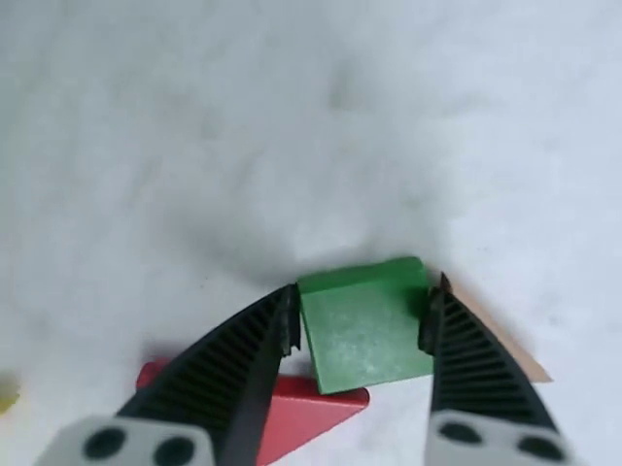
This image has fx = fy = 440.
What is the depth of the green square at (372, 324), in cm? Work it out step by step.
True size ≈ 3.3 cm
Endpoints: (361, 266), (383, 382)
Size in pixels = √((383 − 361)² + (382 − 266)²) = 118 px
Distance = focal length × true size ÷ size in pixels = 440 × 3.3 ÷ 118 = 12.3 cm
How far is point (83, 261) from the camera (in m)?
0.114
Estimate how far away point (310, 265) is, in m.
0.116
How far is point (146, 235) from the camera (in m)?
0.112
